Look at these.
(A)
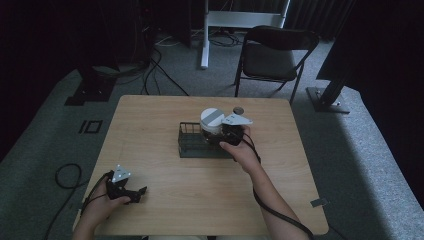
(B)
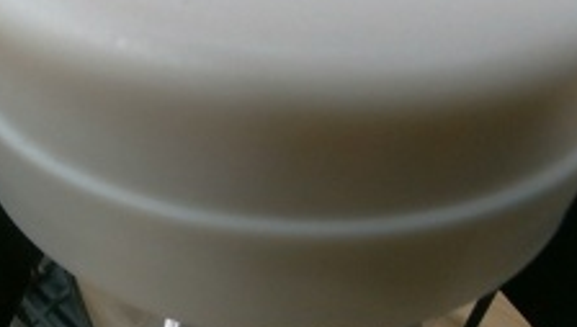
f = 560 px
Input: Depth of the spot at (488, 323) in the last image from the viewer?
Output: 245 mm.
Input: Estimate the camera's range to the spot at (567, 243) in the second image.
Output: 82 mm.
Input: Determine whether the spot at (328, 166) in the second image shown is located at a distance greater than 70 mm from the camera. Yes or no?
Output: No.
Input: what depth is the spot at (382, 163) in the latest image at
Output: 47 mm.
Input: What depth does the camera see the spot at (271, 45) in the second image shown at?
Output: 42 mm.
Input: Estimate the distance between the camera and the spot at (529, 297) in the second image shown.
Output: 90 mm.
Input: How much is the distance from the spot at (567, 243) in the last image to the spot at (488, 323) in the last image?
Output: 176 mm.
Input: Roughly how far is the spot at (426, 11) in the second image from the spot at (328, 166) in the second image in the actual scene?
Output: 15 mm.
